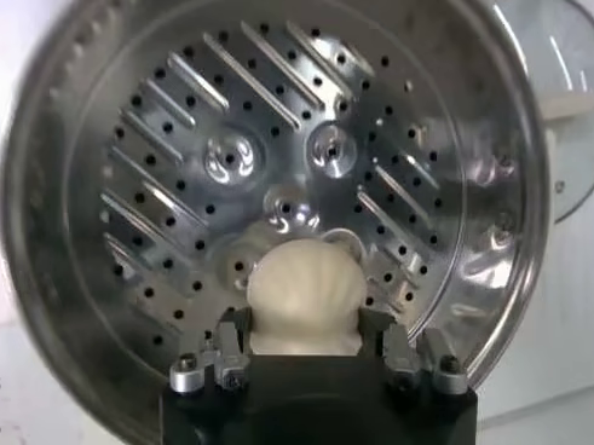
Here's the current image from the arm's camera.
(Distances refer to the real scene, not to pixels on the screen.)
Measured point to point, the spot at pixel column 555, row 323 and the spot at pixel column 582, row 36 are 0.36 metres apart.
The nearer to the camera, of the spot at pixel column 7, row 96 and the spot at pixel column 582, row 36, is the spot at pixel column 7, row 96.
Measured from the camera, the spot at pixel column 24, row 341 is 0.36 metres away.
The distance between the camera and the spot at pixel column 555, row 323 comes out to 0.52 metres.
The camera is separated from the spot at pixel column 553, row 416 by 0.50 metres.
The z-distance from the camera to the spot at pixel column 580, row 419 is 0.49 metres.
